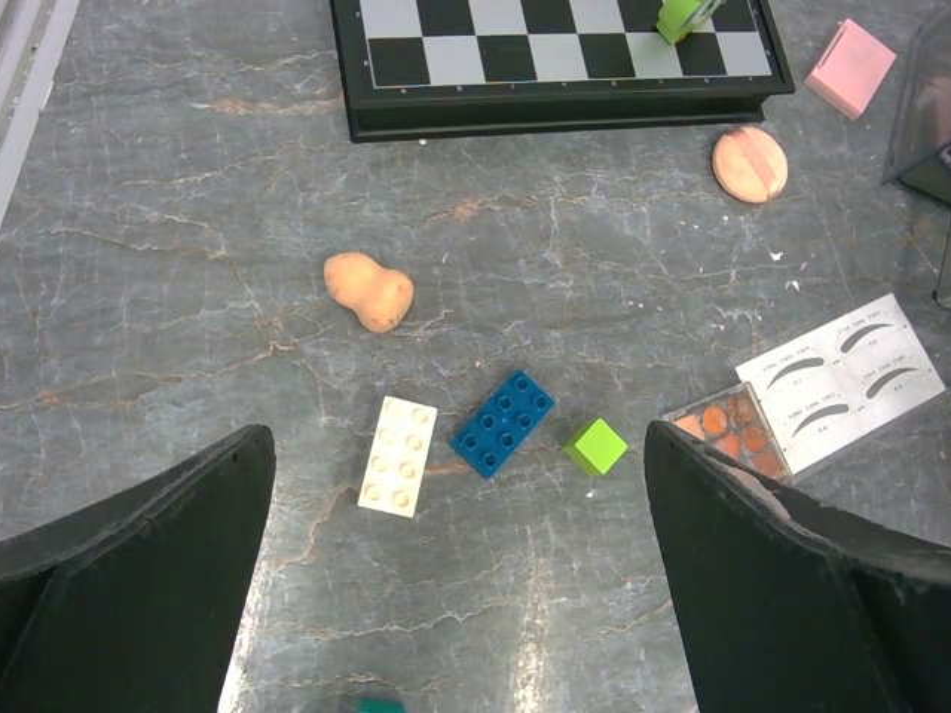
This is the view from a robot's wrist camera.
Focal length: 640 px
Query: In a 1x2 grid whose cells are indexed by decreasing x, which cell contains the pink rectangular compact, column 1 or column 0?
Result: column 0
Query: Viewed in portrait after an anticlockwise quarter-turn, does the pink rectangular compact lie toward the top or bottom?
Result: top
Query: If someone viewed this photo upside down, would the pink rectangular compact look higher than the blue brick @ (x=504, y=422) to them?
Result: no
